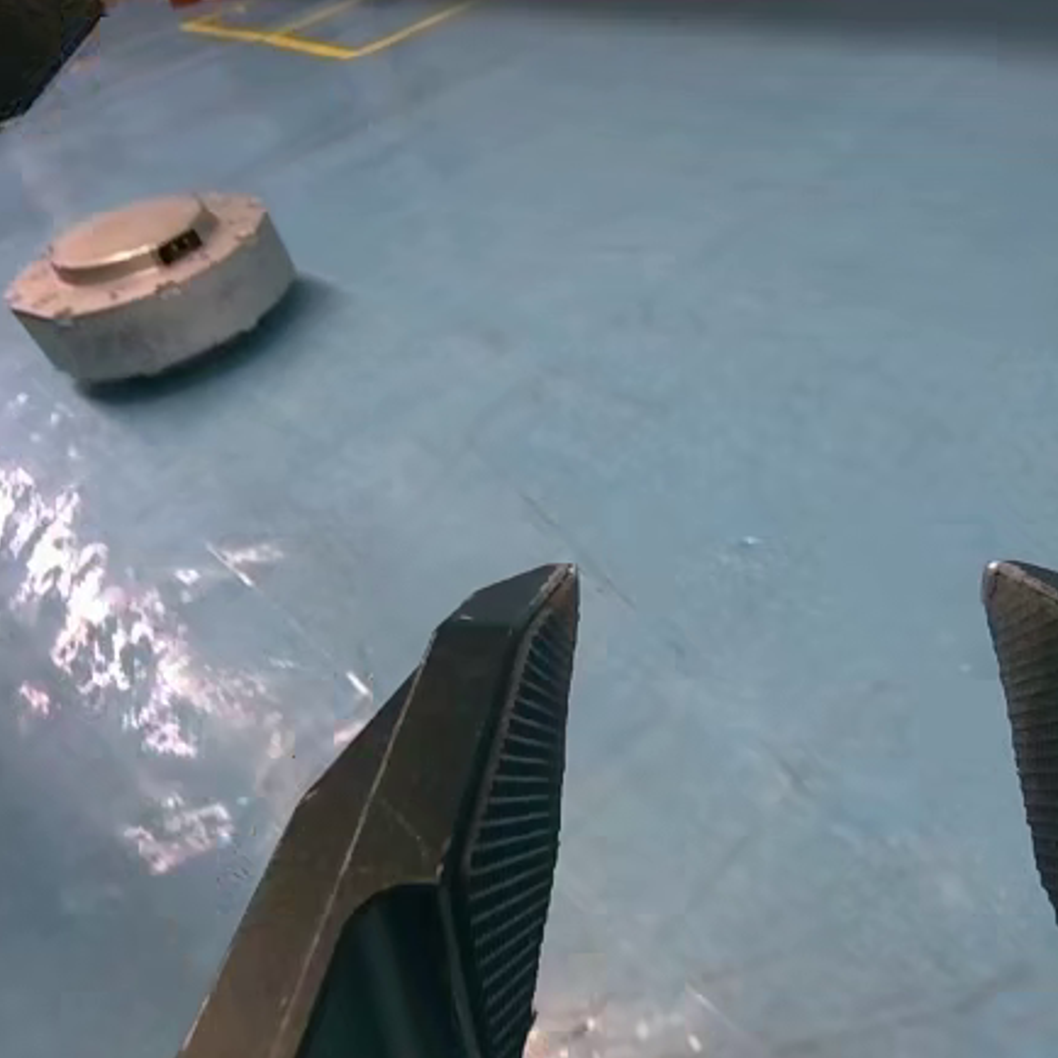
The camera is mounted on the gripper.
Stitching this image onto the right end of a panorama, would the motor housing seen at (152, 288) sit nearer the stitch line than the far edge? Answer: Yes.
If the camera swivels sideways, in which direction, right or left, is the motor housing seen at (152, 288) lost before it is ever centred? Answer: Right.
